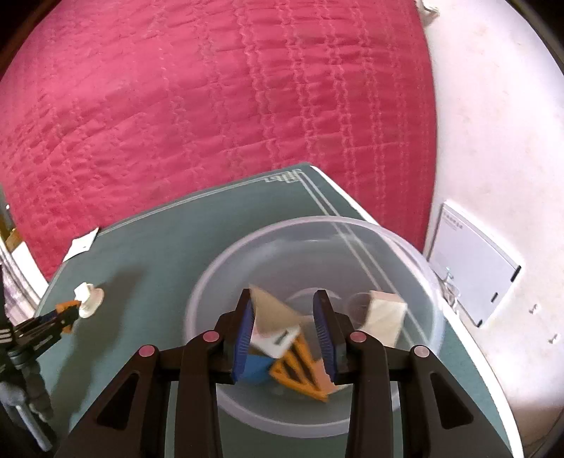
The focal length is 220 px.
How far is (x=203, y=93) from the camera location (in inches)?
15.60

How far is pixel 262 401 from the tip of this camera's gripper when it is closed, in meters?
0.09

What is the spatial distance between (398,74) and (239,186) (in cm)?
56.4

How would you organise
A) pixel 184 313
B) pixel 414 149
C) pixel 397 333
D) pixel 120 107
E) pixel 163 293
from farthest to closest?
1. pixel 414 149
2. pixel 120 107
3. pixel 163 293
4. pixel 184 313
5. pixel 397 333

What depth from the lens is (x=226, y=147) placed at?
0.48 meters

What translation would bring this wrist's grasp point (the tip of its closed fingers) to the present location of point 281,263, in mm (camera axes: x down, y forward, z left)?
(-8, 122, 2)

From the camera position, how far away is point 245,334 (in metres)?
0.09

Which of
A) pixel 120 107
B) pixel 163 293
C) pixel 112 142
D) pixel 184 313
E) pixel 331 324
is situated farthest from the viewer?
pixel 112 142

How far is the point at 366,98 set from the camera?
1.527ft

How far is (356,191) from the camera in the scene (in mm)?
609

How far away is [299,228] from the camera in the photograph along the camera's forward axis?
26.0cm

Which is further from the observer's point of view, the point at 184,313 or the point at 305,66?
the point at 305,66

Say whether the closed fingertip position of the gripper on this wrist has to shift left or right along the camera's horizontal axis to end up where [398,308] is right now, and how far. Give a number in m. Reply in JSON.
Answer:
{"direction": "right", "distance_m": 0.092}

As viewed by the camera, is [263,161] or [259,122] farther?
[263,161]

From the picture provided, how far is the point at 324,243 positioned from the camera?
0.26 m

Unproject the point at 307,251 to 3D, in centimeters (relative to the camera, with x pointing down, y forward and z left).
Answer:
(1.5, 25.8, -3.0)

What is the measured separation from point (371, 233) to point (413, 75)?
1.998 feet

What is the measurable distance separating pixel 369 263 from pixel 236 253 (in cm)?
15.0

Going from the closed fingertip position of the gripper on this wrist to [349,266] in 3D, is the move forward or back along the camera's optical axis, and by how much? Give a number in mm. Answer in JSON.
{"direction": "forward", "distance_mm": 105}

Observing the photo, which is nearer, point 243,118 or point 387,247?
point 387,247

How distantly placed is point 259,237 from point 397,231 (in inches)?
26.16

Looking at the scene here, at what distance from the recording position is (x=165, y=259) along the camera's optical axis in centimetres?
31.3

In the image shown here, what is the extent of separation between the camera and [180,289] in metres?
0.25

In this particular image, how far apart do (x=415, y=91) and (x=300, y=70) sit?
37.4 centimetres

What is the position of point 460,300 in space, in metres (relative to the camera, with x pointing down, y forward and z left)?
(0.253, 0.641, -0.725)

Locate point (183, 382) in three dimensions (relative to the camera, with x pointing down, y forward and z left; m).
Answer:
(0.045, 0.052, 0.031)

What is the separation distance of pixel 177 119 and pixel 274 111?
23.5cm
